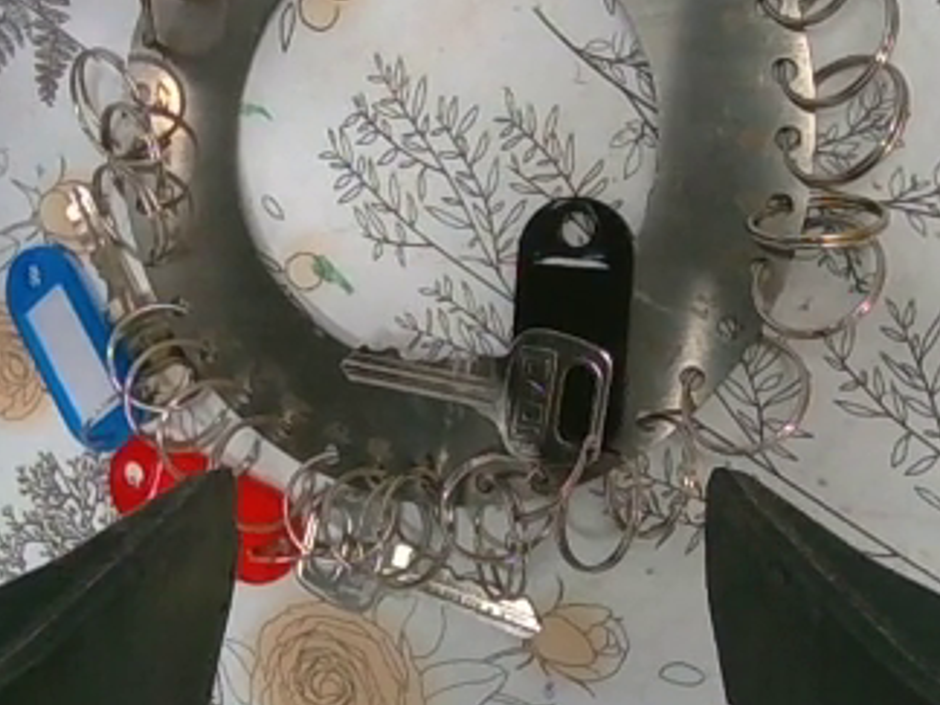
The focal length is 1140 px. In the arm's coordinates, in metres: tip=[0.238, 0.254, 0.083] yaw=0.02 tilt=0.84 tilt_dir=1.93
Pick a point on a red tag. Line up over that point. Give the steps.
Red tag: at (143, 465)
Spot straight below the gripper: (591, 423)
Offset right in the picture ≈ -0.102 m
Offset up in the picture ≈ -0.016 m
Picture right, in the arm's axes = (cos(yaw), sin(yaw)) = (cos(0.02), sin(0.02)) = (1.000, 0.020)
Picture up, in the arm's axes = (-sin(yaw), cos(yaw)) = (-0.020, 1.000)
Move = offset right × picture right + offset up × picture up = -0.102 × (1.000, 0.020) + (-0.016) × (-0.020, 1.000) = (-0.102, -0.018) m
Goal = tip + move = (0.238, 0.254) + (-0.102, -0.018) = (0.136, 0.236) m
Length of the move = √((-0.102)² + (-0.018)²) = 0.104 m
Lined up to begin with (within 0.02 m)? 0.104 ≥ 0.02, so no
